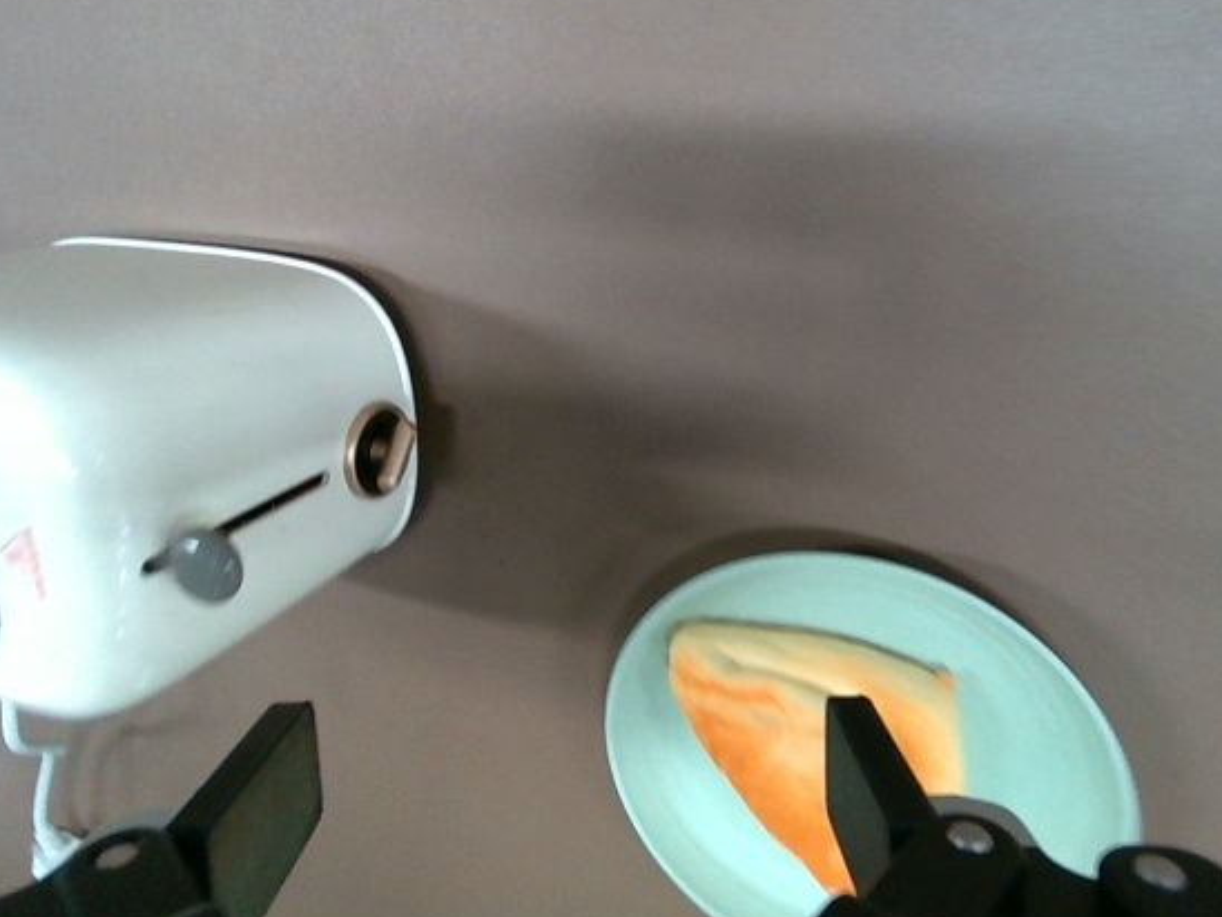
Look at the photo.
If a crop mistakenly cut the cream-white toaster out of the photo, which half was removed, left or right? Left
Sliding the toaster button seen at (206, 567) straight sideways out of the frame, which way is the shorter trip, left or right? Left
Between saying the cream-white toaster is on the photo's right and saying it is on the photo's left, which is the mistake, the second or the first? The first
